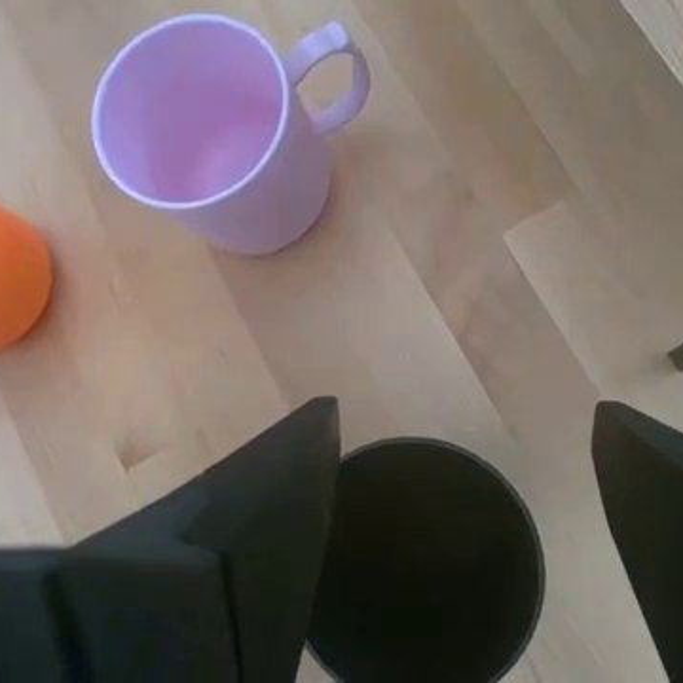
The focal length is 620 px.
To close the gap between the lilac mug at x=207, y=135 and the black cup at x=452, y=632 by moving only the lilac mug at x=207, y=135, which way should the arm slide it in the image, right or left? Right.
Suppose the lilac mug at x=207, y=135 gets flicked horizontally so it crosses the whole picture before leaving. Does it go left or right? Right.
